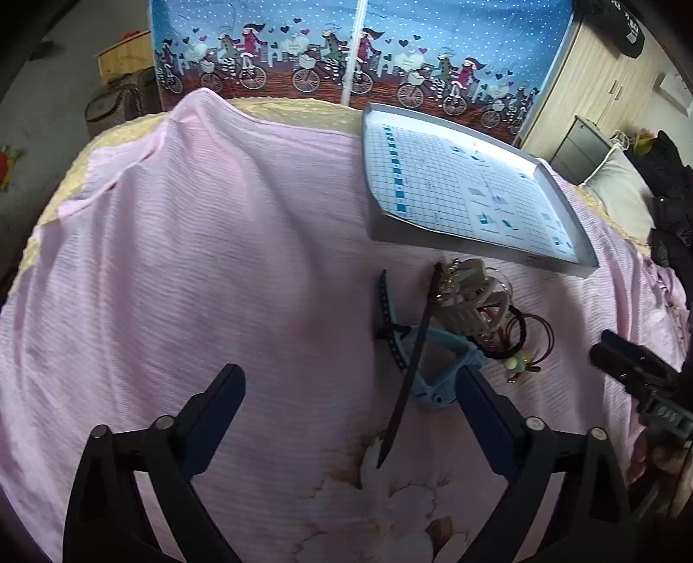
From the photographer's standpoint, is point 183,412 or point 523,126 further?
point 523,126

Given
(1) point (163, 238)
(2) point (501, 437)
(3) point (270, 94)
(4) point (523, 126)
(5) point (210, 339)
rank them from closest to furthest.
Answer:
(2) point (501, 437), (5) point (210, 339), (1) point (163, 238), (3) point (270, 94), (4) point (523, 126)

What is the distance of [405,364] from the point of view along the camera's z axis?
0.172m

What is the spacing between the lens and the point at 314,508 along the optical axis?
10.8 centimetres

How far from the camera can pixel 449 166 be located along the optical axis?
31.7 cm

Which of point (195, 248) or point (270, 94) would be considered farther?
point (270, 94)

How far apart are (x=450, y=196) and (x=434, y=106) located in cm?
76.7

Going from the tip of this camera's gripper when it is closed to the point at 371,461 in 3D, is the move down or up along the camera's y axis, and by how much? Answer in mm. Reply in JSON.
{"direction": "down", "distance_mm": 59}

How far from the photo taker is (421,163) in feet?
1.005

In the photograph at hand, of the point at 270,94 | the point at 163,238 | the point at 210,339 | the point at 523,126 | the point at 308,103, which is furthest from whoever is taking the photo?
the point at 523,126

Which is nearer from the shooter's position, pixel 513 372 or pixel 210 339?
pixel 210 339

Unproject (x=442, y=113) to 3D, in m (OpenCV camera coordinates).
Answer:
(0.353, -0.669, 0.788)

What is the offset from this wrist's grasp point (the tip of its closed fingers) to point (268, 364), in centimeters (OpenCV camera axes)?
(-4.9, 1.0, 2.6)

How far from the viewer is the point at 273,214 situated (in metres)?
0.196

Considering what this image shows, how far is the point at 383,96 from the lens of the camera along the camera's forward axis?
0.749 metres

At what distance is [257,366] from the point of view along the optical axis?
15.4cm

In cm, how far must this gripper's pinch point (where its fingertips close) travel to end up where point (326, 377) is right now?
3.8

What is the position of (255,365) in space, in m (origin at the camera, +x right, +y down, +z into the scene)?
(-0.057, 0.045, 0.154)

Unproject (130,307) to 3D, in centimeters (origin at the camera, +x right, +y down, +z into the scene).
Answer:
(-14.6, 1.0, 13.4)

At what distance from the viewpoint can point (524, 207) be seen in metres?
0.314

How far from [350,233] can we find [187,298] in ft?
0.479

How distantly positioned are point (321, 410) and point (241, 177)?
0.204 metres

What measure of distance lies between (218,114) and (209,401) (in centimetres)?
31.5

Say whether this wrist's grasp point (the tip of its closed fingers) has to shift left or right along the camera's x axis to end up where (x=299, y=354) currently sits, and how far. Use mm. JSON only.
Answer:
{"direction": "left", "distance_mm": 30}

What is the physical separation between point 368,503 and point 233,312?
146 millimetres

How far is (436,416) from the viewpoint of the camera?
0.539ft

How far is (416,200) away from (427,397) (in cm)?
20.4
